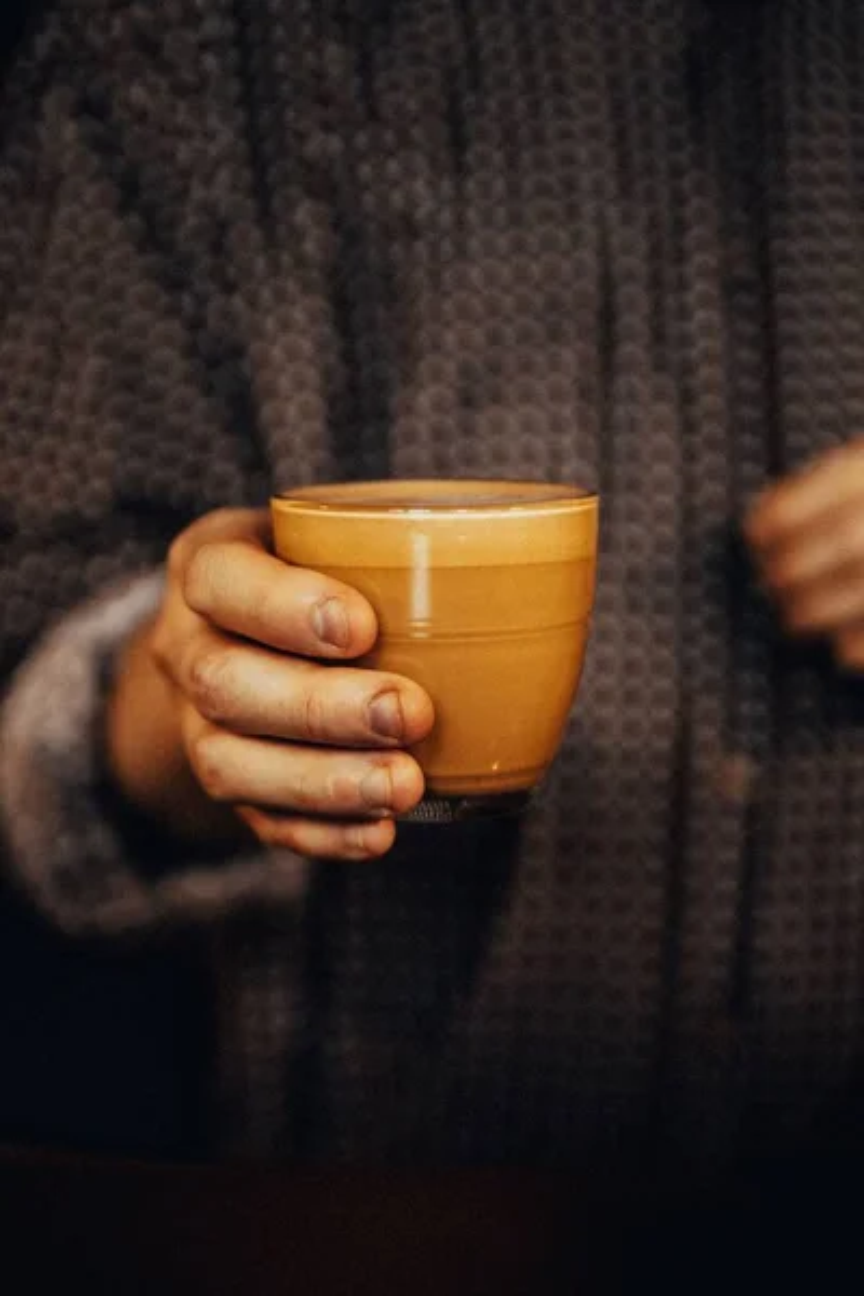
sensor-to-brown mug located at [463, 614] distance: 51.1 centimeters
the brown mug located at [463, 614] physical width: 7.9 centimeters
